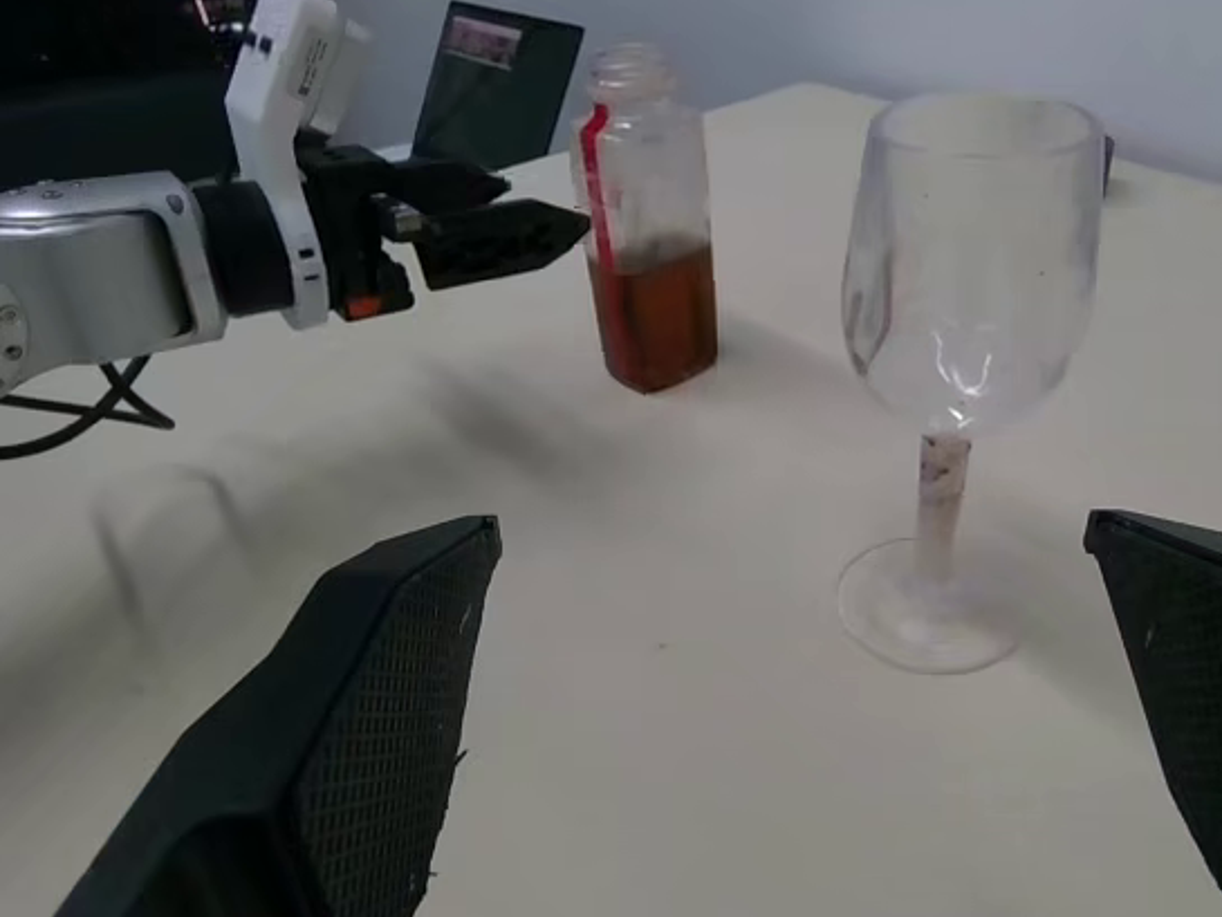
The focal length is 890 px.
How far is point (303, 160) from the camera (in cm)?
31.5
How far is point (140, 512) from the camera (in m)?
0.39
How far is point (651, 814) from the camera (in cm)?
25.5
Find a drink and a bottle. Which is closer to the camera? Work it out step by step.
Drink: at (655, 301), depth ≈ 41.4 cm
Bottle: at (640, 155), depth ≈ 37.3 cm
Compare the depths: 37.3 < 41.4
Answer: bottle
